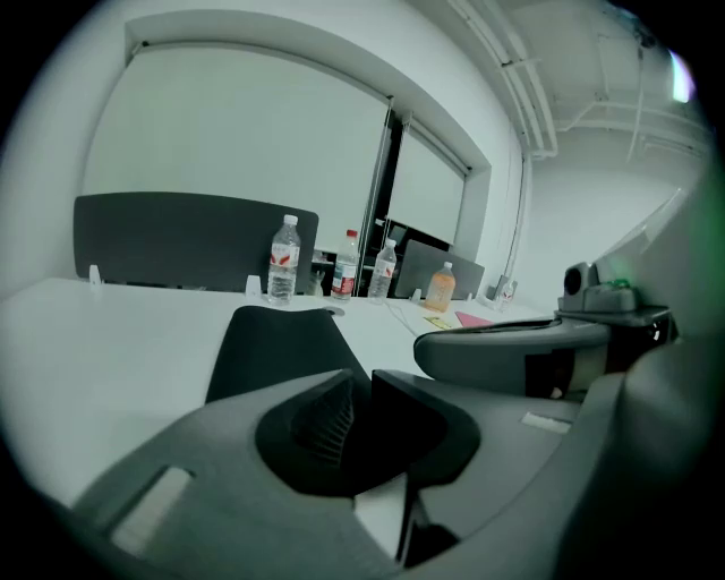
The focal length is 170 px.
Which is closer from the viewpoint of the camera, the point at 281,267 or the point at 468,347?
the point at 468,347

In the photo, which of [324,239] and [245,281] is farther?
[324,239]

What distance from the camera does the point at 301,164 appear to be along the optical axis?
1.814 feet

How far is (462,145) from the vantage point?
85.3cm

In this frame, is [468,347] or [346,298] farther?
[346,298]

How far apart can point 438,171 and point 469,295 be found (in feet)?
2.806

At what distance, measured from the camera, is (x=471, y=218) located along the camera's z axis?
1117mm

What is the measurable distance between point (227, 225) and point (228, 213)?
0.032 m

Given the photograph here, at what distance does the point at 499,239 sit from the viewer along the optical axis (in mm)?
1309

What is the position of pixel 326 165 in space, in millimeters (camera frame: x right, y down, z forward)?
(-143, -494, 599)

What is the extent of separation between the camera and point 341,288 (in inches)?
20.17

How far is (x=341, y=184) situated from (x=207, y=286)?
0.614 meters

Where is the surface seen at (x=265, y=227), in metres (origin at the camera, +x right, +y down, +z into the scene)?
(-0.254, -0.161, 0.402)

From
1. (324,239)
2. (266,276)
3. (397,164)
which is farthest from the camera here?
(397,164)

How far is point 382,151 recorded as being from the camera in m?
0.687

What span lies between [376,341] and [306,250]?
318 millimetres

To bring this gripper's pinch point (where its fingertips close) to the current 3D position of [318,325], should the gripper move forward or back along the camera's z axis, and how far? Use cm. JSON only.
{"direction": "forward", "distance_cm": 19.4}

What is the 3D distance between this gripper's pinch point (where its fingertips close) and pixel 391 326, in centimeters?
35.5

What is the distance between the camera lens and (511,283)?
89.4 centimetres

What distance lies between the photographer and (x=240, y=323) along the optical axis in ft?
0.820

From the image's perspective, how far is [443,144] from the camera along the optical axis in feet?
2.905

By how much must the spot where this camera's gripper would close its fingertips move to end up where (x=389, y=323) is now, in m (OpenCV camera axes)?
(0.068, 0.046, 0.363)

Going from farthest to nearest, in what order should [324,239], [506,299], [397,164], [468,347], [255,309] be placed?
[506,299] → [397,164] → [324,239] → [255,309] → [468,347]

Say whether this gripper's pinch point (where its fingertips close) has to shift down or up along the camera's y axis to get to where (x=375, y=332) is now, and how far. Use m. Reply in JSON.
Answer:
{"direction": "down", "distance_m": 0.054}

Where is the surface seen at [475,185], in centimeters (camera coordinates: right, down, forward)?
(87.7, -80.1, 107.2)

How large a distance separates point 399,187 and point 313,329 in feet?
2.909

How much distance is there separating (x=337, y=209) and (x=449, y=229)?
90.8 cm
